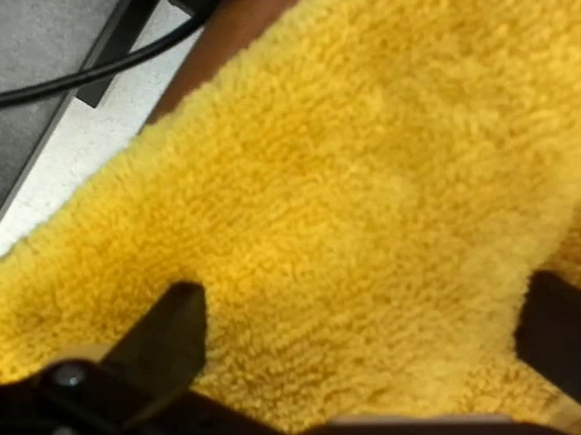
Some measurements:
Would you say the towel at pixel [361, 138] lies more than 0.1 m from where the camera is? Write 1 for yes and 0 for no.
1
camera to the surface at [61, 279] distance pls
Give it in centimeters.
13.1 cm from the camera.
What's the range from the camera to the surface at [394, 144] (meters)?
Around 0.132 m.
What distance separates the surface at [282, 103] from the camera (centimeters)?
It's roughly 12.1 cm from the lens.
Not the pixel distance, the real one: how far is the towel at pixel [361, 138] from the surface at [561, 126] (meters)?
0.039 m or so.
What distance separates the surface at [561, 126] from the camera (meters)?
The depth is 0.126 m.
